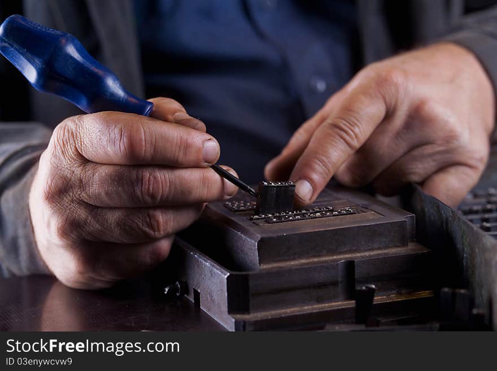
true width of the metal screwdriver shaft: 3 mm
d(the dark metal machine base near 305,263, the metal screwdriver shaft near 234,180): 71 mm
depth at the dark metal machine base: 424 mm
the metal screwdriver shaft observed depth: 472 mm
